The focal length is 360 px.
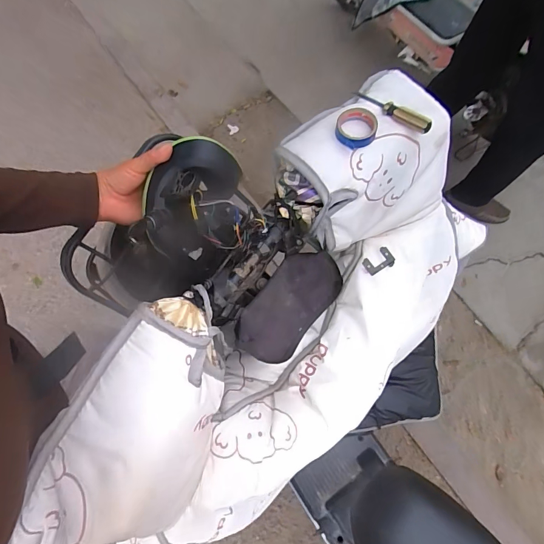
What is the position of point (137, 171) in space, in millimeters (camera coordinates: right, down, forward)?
(-171, -127, 454)

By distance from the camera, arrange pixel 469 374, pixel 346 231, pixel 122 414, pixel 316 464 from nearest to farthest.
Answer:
1. pixel 122 414
2. pixel 346 231
3. pixel 316 464
4. pixel 469 374

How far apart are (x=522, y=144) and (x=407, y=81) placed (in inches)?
38.70

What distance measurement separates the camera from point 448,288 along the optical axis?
707 millimetres

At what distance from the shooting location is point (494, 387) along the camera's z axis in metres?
1.25

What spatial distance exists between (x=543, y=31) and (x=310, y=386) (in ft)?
4.02

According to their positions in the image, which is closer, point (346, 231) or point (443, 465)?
point (346, 231)

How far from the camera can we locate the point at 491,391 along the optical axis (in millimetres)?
1250

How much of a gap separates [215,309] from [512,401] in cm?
124.9

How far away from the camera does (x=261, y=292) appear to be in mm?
541

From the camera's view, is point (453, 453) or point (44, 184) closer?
point (44, 184)

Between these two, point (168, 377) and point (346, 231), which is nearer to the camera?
point (168, 377)

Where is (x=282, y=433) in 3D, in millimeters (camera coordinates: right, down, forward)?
(14, 229, 508)

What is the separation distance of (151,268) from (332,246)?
44.3 centimetres

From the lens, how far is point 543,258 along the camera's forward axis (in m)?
1.39

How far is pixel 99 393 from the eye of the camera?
1.198 ft

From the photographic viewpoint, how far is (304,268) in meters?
0.55

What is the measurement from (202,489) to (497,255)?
1.39 metres

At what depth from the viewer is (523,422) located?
120.9 centimetres

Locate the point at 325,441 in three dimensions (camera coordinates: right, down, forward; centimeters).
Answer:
(7.7, 24.7, 52.3)

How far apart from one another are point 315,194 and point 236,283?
0.521 feet

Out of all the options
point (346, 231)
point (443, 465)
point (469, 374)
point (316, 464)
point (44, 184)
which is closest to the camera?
point (44, 184)

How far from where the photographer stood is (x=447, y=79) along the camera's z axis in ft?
4.30
